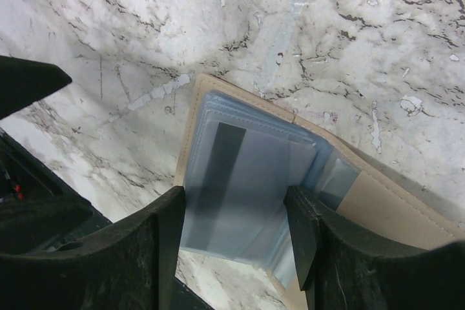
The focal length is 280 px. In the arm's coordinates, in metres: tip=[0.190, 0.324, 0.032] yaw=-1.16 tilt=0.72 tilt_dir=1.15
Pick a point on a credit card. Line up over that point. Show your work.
Credit card: at (232, 174)
Going straight down, the gripper lands at: (237, 191)
Offset right in the image ≈ -0.001 m
Offset up in the image ≈ 0.011 m
Image right, in the arm's axes = (cos(yaw), sin(yaw)) = (cos(-1.16), sin(-1.16)) = (0.399, -0.917)
Image up, in the arm's axes = (-sin(yaw), cos(yaw)) = (0.917, 0.399)
Move = offset right * image right + offset up * image up = -0.001 * (0.399, -0.917) + 0.011 * (0.917, 0.399) = (0.010, 0.005) m
Target = tip + move = (0.190, 0.324) + (0.010, 0.005) = (0.200, 0.329) m
Distance to move = sqrt(0.010^2 + 0.005^2) = 0.011 m
Lined up before the move (within 0.02 m)? 0.011 < 0.02, so yes
